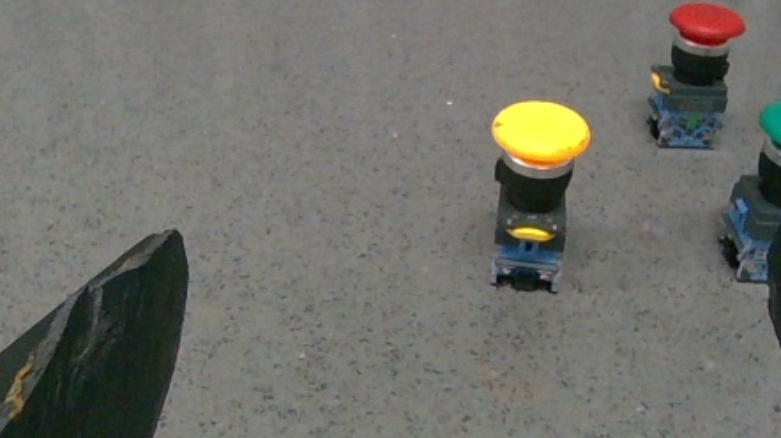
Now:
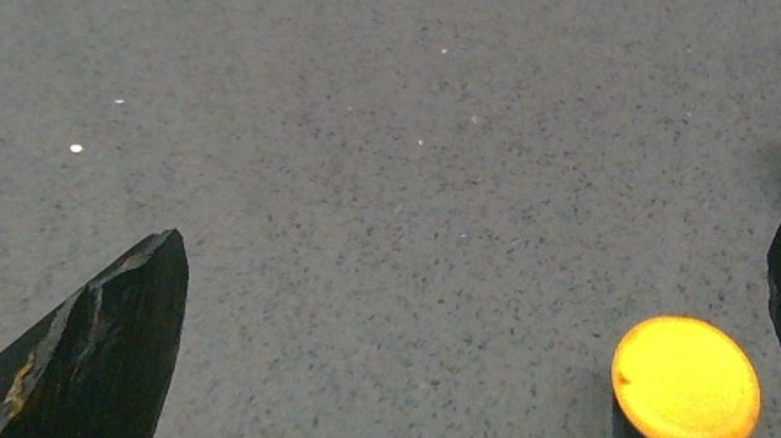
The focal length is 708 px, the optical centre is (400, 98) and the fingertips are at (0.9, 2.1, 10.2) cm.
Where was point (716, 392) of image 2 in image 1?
[561, 131]
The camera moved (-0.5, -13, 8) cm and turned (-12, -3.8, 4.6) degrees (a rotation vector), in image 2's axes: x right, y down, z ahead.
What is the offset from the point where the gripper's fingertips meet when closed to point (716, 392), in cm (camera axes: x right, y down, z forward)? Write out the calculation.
In image 1: (561, 131)
Lens distortion: small
Without the rotation = (561, 131) rotated by (12, 3.8, -4.6) degrees = (610, -34)
Disparity in y = -34 − 392 = -426 px
Pixels from centre = -34 − 98 = -132 px
Depth = (focal length × move down − pixels from centre × move ahead) ÷ disparity = (708 × (-13) − (-132) × 8) ÷ (-426) = (-9204 − (-1056)) ÷ (-426) = -8148 ÷ (-426) = 19.1 cm
Right of the camera = (x − centre x) × depth ÷ focal length = (716 − 400) × 19.1 ÷ 708 = 8.5 cm
Down from the camera = (y − centre y) × depth ÷ focal length = (392 − 98) × 19.1 ÷ 708 = 7.9 cm
Offset = (right, down, depth) − fingertips = (8.5, 7.9, 19.1) − (0.9, 2.1, 10.2) = (7.6, 5.8, 8.9) cm
If I closed now, would that point be between the fingertips? no
